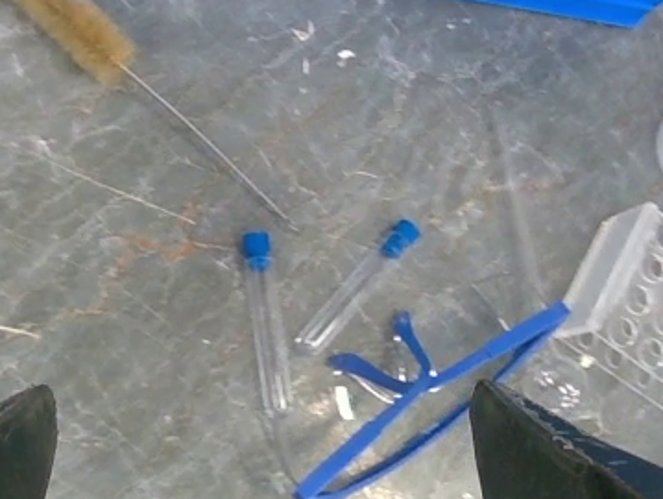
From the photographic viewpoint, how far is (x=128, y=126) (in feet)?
1.141

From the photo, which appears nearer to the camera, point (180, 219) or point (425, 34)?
point (180, 219)

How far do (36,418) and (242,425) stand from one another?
0.206 metres

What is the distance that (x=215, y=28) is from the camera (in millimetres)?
372

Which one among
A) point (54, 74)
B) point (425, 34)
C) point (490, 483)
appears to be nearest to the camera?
point (490, 483)

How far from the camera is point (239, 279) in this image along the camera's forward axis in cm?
34.5

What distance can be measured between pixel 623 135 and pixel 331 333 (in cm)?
20.7

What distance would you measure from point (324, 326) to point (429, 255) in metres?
0.067

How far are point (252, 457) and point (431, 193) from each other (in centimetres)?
16.3

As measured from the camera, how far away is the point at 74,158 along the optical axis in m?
0.337

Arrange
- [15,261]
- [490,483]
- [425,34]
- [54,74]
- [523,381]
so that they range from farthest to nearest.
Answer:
[425,34] → [523,381] → [54,74] → [15,261] → [490,483]

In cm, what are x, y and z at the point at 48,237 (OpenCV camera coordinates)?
(-13.0, -0.6, 32.5)

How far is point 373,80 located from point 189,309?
6.13 inches

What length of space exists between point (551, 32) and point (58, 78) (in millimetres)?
270

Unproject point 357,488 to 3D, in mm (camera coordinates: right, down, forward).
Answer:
(12, 109, 325)

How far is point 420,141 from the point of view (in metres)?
0.389

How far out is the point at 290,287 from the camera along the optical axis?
0.351 m

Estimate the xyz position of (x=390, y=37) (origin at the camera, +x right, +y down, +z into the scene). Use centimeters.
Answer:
(3.0, -11.2, 39.9)

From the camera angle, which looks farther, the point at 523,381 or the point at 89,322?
the point at 523,381

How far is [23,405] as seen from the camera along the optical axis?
0.125 meters

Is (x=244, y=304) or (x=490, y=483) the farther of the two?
(x=244, y=304)

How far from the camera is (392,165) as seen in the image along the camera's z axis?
38.2 centimetres

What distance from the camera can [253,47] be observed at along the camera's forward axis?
376mm
